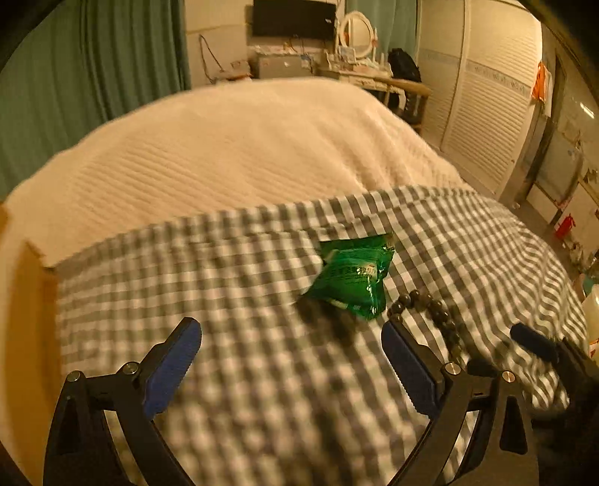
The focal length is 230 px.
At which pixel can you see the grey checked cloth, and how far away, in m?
(225, 299), 0.172 m

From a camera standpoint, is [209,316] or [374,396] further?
[209,316]

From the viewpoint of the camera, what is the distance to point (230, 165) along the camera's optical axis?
24.2 centimetres

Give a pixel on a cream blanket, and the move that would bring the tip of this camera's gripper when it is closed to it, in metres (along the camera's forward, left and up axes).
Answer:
(231, 150), offset (0.121, 0.071, 0.163)

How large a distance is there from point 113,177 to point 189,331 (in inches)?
9.95

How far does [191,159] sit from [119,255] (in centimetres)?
13.5

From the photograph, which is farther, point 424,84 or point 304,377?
point 424,84

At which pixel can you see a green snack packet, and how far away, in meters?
(353,275), 0.158 meters

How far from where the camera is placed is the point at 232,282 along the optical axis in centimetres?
18.0

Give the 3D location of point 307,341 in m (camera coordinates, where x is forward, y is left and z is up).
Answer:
(0.155, -0.011, -0.060)

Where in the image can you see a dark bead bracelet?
(430,309)

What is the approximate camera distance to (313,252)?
20.4cm

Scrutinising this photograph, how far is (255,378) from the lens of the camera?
136mm

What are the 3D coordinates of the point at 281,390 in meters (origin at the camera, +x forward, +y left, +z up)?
(0.132, 0.006, -0.087)

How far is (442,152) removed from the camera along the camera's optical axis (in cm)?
175.7

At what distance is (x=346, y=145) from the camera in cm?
28.7

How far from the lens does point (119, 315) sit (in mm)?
153

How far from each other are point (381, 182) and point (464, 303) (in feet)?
0.540

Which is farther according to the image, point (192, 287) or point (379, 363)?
point (192, 287)

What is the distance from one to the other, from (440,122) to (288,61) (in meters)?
1.539

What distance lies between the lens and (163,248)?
189mm
